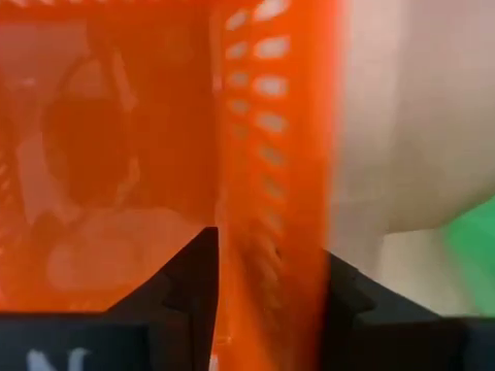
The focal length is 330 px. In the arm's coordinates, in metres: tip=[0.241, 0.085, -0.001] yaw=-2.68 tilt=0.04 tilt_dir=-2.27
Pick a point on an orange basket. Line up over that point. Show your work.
Orange basket: at (217, 78)
Spot straight below the gripper: (243, 220)
Offset right in the picture ≈ -0.010 m
Offset up in the picture ≈ 0.051 m
Picture right, in the arm's axes = (cos(yaw), sin(yaw)) = (cos(-2.68), sin(-2.68)) = (-0.895, -0.445)
Picture up, in the arm's axes = (-sin(yaw), cos(yaw)) = (0.445, -0.895)
Move = offset right × picture right + offset up × picture up = -0.010 × (-0.895, -0.445) + 0.051 × (0.445, -0.895) = (0.032, -0.041) m
Target = tip + move = (0.241, 0.085) + (0.032, -0.041) = (0.273, 0.044) m
Length of the move = √(0.032² + (-0.041)²) = 0.052 m
Lined up before moving (within 0.02 m)? 0.052 ≥ 0.02, so no
